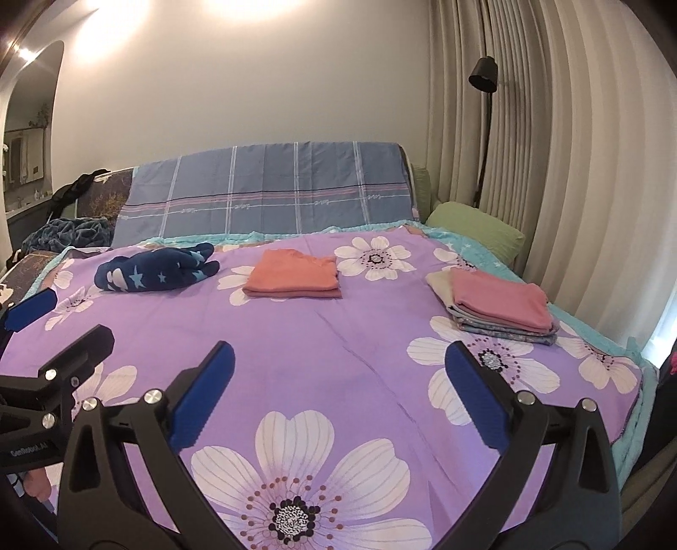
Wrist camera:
Input: What's the distance from my viewpoint to pixel 127,310 in millimeters?
Output: 420 mm.
Input: the folded clothes located at 294,279 vs pixel 378,150, which is further away
Output: Pixel 378,150.
Input: the depth at pixel 443,366 in millimeters?
Output: 312 mm.
Input: Is the separation between the purple sheet located at 339,360 and the camera under 200 mm?
Output: No.
Input: So how far away from us is pixel 155,279 in this picture in millimeters?
Output: 479 mm.
